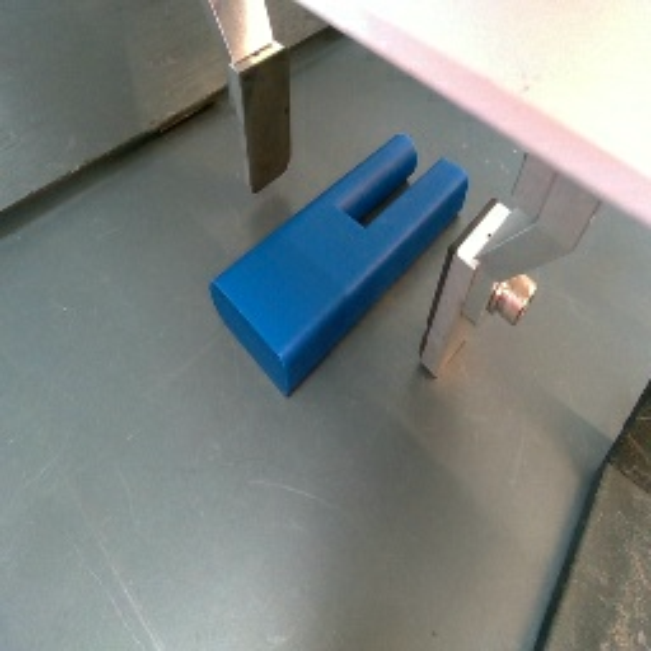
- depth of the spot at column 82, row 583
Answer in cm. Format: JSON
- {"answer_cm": 9.8}
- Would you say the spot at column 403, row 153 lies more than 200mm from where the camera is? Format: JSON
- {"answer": false}
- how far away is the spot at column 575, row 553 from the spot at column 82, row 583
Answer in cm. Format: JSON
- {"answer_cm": 12.1}
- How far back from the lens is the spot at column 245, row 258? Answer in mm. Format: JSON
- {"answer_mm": 135}
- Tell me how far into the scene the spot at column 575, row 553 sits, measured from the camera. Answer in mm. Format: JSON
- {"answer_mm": 96}
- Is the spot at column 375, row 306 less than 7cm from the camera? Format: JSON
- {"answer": false}
